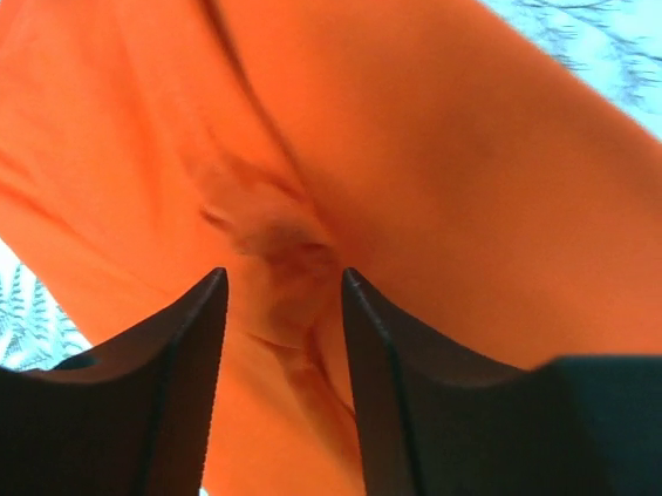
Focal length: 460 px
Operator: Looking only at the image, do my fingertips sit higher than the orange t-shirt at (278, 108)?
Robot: No.
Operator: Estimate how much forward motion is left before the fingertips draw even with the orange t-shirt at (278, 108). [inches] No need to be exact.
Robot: Around 2 inches.
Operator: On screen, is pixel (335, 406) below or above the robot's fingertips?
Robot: Below.
